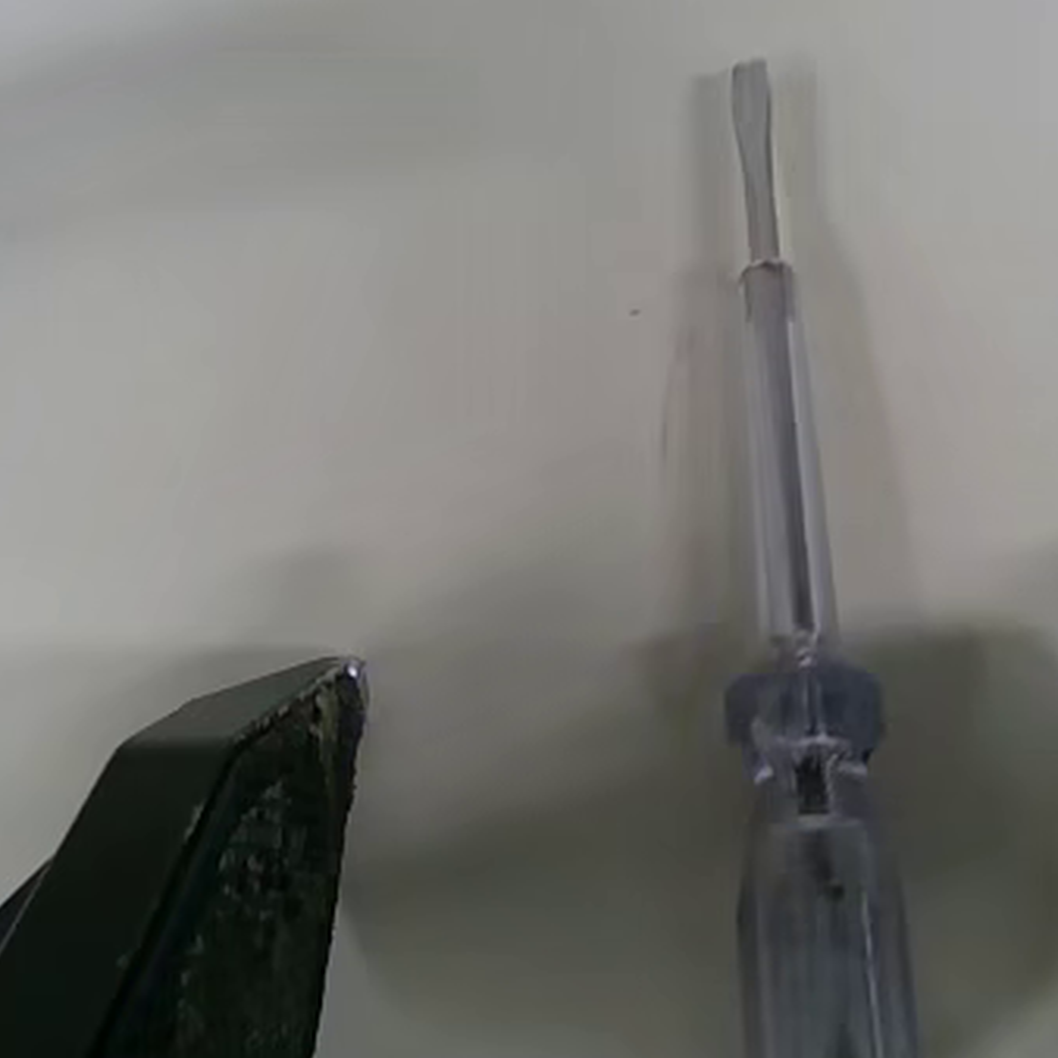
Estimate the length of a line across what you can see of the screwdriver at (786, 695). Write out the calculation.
Physical span ≈ 1.3 cm
Opposite edges: (725, 699), (882, 689)
Span in pixels = √((882 − 725)² + (699 − 689)²) = 157 px
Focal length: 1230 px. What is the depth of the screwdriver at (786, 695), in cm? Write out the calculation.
Distance = focal length × physical span ÷ span in pixels = 1230 × 1.3 ÷ 157 = 10.2 cm
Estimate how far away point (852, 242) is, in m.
0.120
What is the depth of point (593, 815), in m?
0.103
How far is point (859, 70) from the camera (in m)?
0.128
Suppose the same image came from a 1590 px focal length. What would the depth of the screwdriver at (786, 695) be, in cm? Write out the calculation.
Distance = focal length × physical span ÷ span in pixels = 1590 × 1.3 ÷ 157 = 13.2 cm
